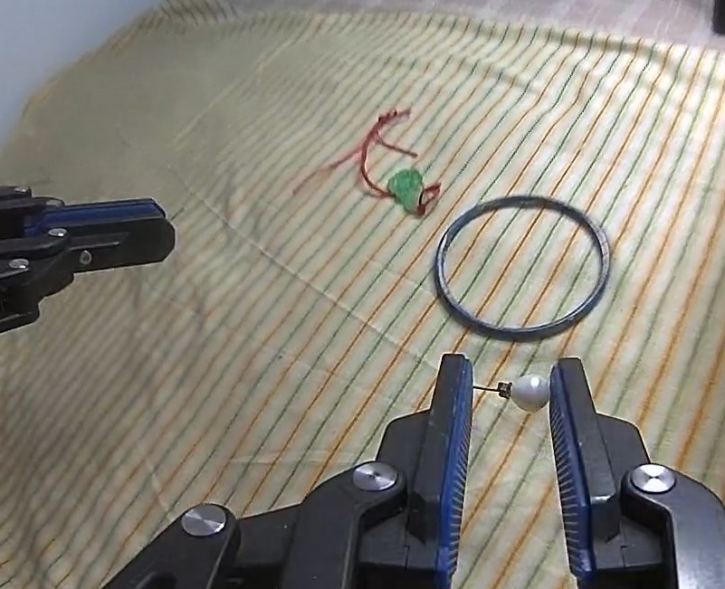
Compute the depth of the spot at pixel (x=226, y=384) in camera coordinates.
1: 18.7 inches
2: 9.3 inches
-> 2: 9.3 inches
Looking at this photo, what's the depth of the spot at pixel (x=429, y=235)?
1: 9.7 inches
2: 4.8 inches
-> 1: 9.7 inches
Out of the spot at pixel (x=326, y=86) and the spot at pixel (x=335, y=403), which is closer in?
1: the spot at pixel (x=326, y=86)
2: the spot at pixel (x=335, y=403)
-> 2: the spot at pixel (x=335, y=403)
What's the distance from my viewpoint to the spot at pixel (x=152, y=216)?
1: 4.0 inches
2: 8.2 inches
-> 2: 8.2 inches
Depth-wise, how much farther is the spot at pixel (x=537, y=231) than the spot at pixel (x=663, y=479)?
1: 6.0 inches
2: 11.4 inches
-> 1: 6.0 inches
